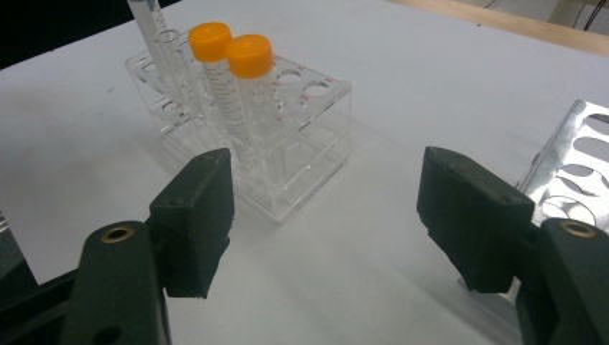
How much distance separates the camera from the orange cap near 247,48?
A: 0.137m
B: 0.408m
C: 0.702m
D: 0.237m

A

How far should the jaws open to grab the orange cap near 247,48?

0.020m

